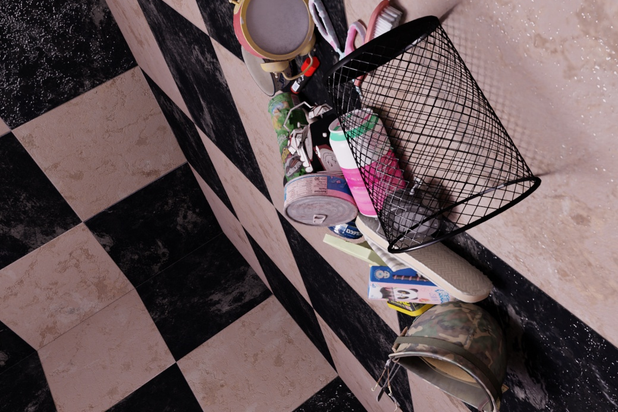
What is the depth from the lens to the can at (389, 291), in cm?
108.1
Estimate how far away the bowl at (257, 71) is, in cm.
104.7
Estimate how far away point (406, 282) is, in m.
0.943
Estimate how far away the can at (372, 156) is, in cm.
88.2
